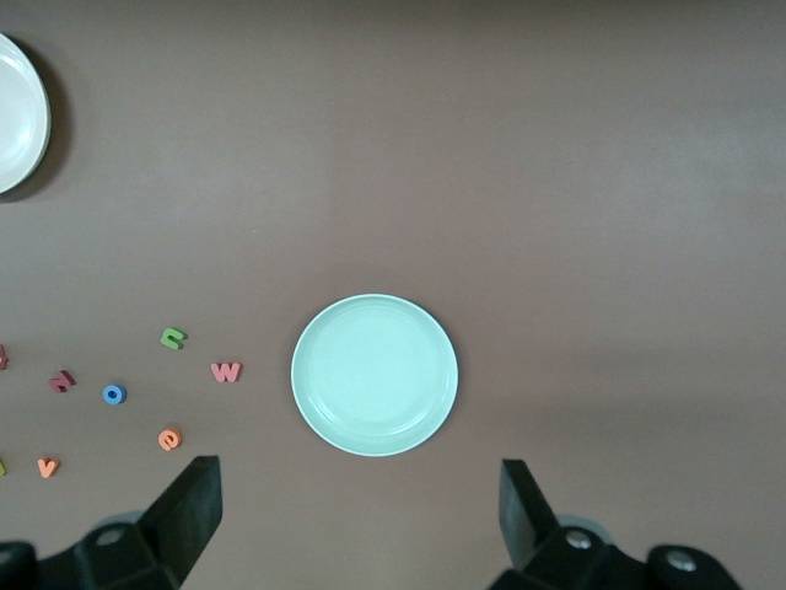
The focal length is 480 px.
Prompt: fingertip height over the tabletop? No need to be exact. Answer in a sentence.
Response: The fingertips are 16 inches off the tabletop.

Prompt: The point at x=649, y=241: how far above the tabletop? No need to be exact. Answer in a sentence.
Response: Relative to the tabletop, the height of the point at x=649, y=241 is 0 inches.

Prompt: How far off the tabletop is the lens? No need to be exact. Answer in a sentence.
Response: The camera is 22 inches above the tabletop.

